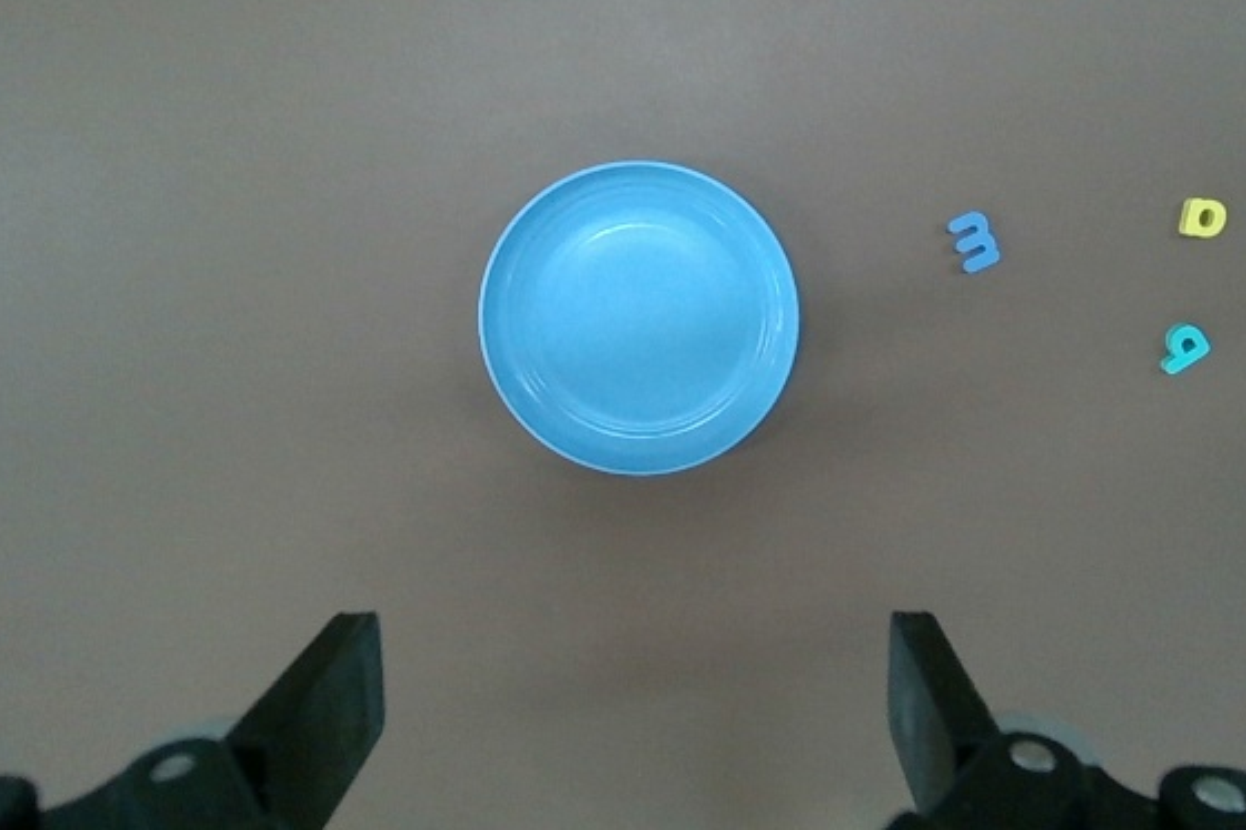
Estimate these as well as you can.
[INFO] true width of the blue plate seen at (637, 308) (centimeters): 19.7
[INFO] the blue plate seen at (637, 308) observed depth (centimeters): 55.0
